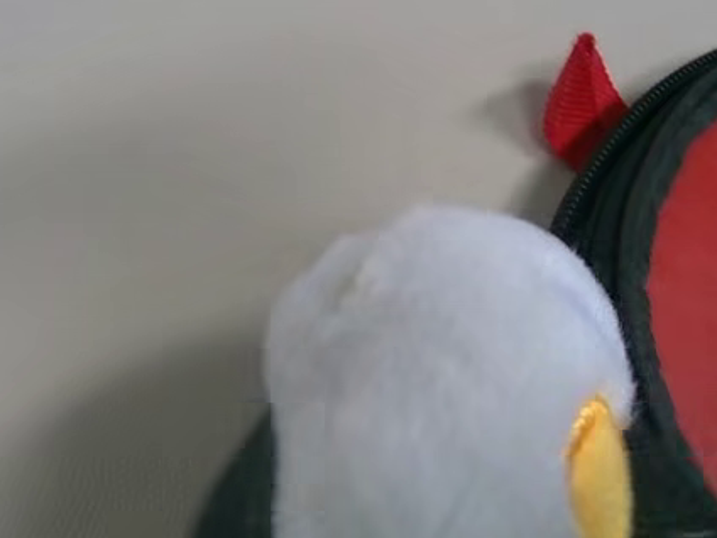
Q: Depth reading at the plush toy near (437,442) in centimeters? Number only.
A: 6
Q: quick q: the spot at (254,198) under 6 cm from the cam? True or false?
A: false
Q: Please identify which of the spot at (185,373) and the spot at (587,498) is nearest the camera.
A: spot at (587,498)
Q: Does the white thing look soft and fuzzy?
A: Yes, it has a soft, plush-looking surface.
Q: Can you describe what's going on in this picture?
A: A fuzzy white object with a small yellow part sits close to the camera at the bottom, over a plain pale surface. On the right is part of a rounded red and black item with a zipper-like edge and a red fabric loop. Nothing else distinct is visible on the surface.
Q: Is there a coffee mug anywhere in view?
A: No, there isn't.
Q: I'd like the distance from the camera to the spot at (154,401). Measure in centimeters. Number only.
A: 11
